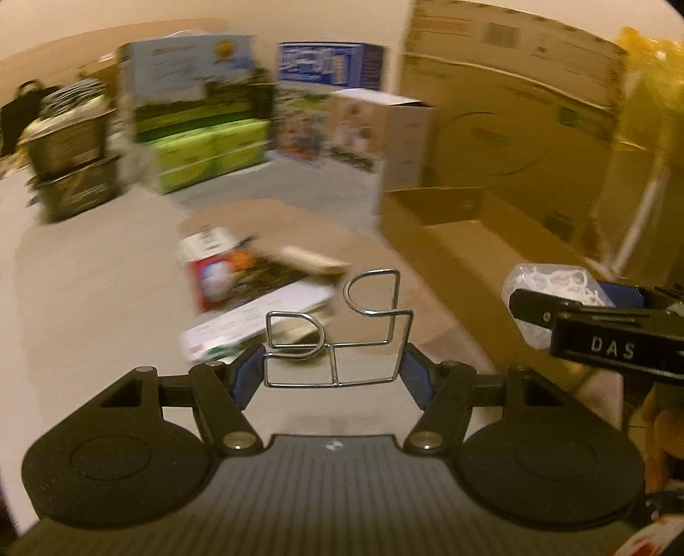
lens-to-surface at (321, 281) distance: 318 millimeters.
closer: the surface at (303, 399) or the surface at (409, 231): The surface at (303, 399).
depth of the surface at (600, 251): 507 millimeters.
the surface at (365, 243) camera distance: 437 millimeters.
true distance the surface at (321, 281) to the surface at (303, 399): 121 millimeters.
depth of the surface at (237, 290): 318 millimeters.
